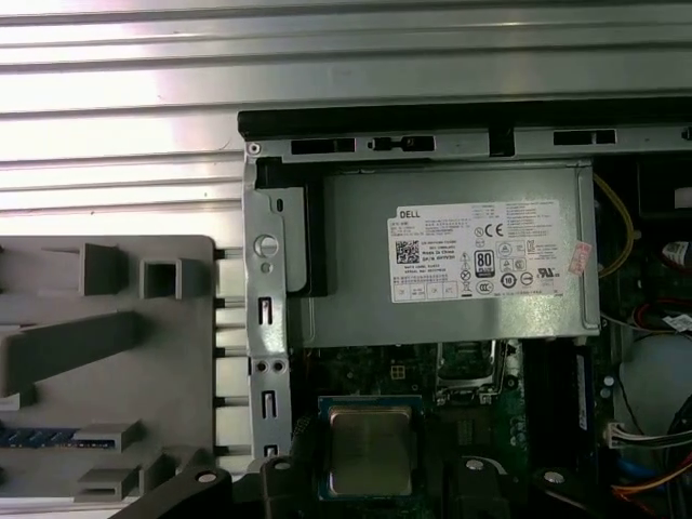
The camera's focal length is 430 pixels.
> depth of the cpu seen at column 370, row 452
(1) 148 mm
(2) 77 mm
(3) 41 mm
1
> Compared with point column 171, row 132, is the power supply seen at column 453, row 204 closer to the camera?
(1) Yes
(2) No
1
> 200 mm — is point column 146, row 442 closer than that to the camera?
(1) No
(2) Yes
1
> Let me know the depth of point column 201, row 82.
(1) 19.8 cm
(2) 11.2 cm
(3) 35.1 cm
3
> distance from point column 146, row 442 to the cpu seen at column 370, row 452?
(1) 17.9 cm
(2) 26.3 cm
2
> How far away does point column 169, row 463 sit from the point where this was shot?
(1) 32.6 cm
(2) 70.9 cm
1
